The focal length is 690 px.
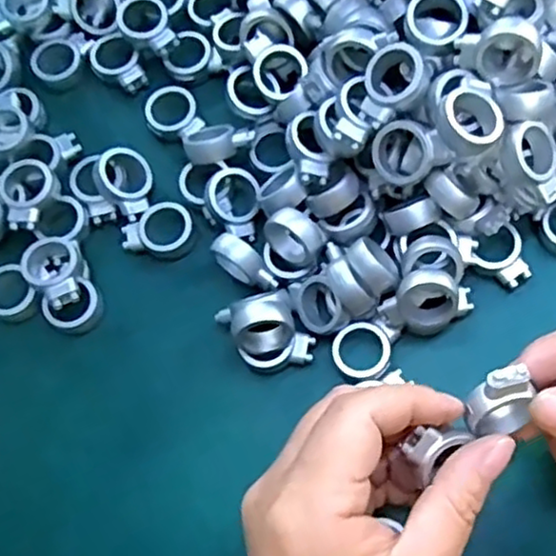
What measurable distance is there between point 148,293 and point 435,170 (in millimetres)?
146

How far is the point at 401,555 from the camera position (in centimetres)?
20.3

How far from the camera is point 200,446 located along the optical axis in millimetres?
307

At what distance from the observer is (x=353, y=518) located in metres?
0.20

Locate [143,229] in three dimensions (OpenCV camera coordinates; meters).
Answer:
(-0.063, -0.022, 0.344)

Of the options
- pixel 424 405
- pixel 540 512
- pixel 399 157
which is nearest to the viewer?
pixel 424 405

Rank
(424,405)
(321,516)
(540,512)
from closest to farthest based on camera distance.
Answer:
(321,516), (424,405), (540,512)

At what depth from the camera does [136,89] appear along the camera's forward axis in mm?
379

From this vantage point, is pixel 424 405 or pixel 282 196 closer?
pixel 424 405

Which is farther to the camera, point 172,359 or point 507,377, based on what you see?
point 172,359

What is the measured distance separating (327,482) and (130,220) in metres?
0.19

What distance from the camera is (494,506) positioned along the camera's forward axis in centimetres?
27.2

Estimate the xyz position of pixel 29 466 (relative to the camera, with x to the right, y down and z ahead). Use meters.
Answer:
(-0.108, 0.084, 0.313)

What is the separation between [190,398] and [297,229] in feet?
0.29

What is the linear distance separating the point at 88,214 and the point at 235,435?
131mm

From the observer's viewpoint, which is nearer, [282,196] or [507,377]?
[507,377]

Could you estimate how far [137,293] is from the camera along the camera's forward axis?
1.120ft

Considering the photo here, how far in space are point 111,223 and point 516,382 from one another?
21.6 centimetres

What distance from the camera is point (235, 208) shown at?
0.35m

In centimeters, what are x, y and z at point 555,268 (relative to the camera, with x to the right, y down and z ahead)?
(12.9, -0.5, 31.1)

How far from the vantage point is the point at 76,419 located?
0.32m

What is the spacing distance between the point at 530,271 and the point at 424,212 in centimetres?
5.7

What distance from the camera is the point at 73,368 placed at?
0.33 m
